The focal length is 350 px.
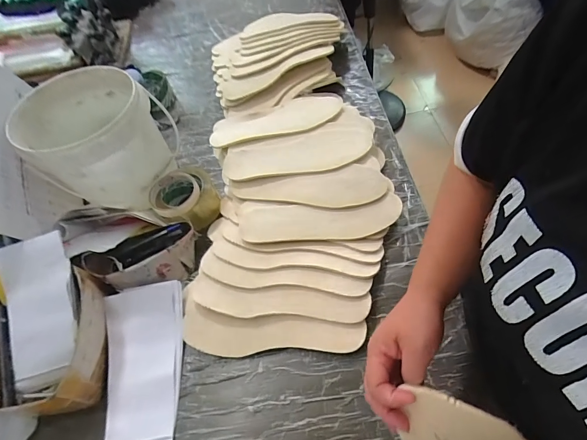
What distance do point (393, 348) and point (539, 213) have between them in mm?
182

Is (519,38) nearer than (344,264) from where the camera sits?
No

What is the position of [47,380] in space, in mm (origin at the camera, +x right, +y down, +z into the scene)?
(-327, 216, 496)

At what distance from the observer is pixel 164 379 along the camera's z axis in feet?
1.709

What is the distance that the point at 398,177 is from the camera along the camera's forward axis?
657mm

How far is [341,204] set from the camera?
0.582 metres

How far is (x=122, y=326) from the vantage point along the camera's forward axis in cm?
55.3

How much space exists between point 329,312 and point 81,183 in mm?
451

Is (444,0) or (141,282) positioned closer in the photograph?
(141,282)

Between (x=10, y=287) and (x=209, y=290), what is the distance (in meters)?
0.274

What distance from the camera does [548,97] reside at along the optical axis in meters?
0.230

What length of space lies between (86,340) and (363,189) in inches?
18.40

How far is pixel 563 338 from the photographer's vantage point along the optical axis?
0.735 ft

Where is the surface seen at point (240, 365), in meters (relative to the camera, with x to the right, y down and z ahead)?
(-0.076, 0.213, 0.517)

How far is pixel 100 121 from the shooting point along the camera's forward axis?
0.713 meters

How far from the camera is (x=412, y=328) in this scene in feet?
1.098

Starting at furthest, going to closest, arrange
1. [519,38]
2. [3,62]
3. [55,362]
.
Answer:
[519,38] → [3,62] → [55,362]

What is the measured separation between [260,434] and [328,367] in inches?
4.79

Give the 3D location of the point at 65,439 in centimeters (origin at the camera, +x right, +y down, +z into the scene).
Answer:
(-30.8, 29.9, 50.2)

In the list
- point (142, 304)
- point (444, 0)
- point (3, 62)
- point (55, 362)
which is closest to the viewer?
point (55, 362)

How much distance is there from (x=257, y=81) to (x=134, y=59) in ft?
1.441

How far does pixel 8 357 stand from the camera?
0.502m

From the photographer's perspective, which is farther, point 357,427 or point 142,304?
point 142,304
